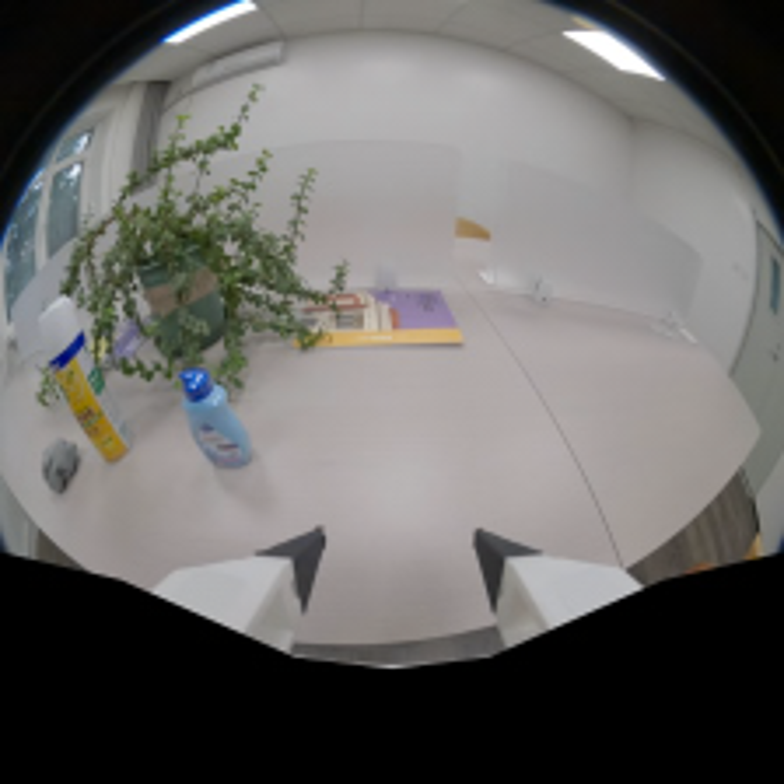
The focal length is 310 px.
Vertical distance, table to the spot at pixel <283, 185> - 23.2 centimeters.
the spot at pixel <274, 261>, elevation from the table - 12.8 centimeters.
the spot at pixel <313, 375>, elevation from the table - 0.0 centimeters.
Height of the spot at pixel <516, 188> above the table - 24.9 centimeters.
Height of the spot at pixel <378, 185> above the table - 22.0 centimeters.
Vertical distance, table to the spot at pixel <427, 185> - 22.5 centimeters.
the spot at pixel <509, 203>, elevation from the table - 21.0 centimeters.
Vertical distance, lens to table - 24.6 centimeters.
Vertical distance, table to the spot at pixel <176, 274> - 14.9 centimeters.
